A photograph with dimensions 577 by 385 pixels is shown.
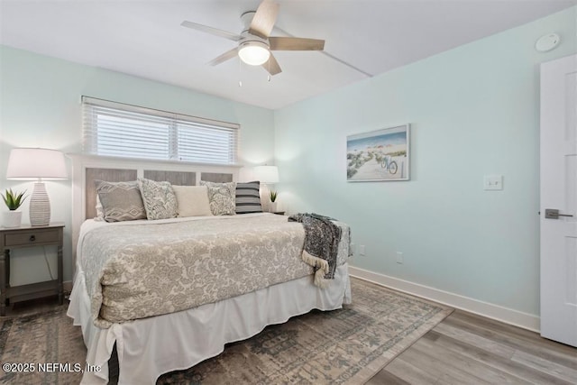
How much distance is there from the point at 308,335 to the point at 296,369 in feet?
1.29

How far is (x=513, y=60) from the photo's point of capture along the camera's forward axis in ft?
7.47

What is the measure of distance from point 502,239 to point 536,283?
387 millimetres

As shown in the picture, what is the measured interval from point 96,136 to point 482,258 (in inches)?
163

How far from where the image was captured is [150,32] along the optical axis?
2.34m

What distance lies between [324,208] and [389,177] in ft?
3.55

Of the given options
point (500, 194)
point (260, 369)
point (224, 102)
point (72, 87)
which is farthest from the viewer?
point (224, 102)

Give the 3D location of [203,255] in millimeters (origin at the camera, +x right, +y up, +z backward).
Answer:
(-503, -373, -1627)

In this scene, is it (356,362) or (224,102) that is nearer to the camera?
(356,362)

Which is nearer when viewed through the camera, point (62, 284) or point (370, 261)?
point (62, 284)

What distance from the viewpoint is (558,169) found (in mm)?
1987

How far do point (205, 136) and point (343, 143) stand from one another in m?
1.96

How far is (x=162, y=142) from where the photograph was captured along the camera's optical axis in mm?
3566

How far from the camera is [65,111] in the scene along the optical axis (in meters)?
2.90

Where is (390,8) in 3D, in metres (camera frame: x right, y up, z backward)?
(0.75, 1.35, -2.03)

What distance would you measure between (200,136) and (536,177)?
370 cm

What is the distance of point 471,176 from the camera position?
252cm

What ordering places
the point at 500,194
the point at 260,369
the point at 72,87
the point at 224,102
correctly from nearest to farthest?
the point at 260,369
the point at 500,194
the point at 72,87
the point at 224,102

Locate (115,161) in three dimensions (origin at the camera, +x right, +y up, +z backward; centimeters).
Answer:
(-197, 35, -314)

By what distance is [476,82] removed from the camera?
2.48 metres

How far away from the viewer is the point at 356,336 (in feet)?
6.70

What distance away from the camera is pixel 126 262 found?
138 cm

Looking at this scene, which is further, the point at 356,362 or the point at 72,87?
the point at 72,87
